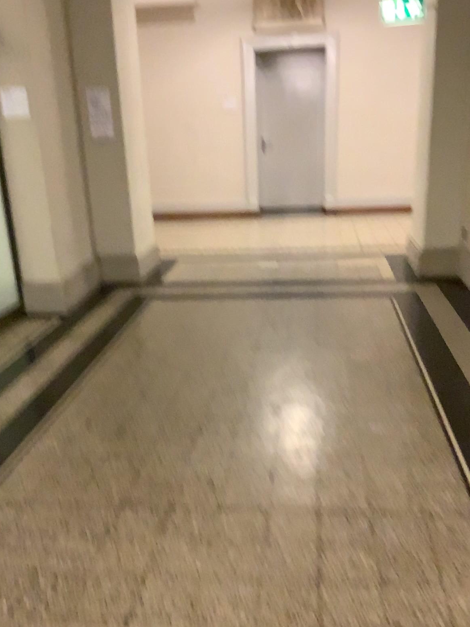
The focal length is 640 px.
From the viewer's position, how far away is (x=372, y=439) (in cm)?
319

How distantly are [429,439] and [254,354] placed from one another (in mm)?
1581

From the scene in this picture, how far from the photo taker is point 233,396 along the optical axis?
3.78m

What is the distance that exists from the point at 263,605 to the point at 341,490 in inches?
30.3

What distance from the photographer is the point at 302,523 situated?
2.54m

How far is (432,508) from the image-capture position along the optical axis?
102 inches

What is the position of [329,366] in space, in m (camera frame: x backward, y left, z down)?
(-4.16, -0.62, 0.35)

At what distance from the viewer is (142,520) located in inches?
103

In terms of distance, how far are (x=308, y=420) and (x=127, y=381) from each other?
1272 mm

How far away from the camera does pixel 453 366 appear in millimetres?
4044

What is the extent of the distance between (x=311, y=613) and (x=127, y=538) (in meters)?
0.80

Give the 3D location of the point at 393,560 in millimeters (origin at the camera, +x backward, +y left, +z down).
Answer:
(-2293, -571, 889)

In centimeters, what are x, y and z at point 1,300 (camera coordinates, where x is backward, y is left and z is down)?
(-487, 177, -10)

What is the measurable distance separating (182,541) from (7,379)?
7.48 ft

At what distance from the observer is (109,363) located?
441 centimetres

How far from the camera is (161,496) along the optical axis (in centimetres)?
277

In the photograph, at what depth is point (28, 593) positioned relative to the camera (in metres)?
2.22
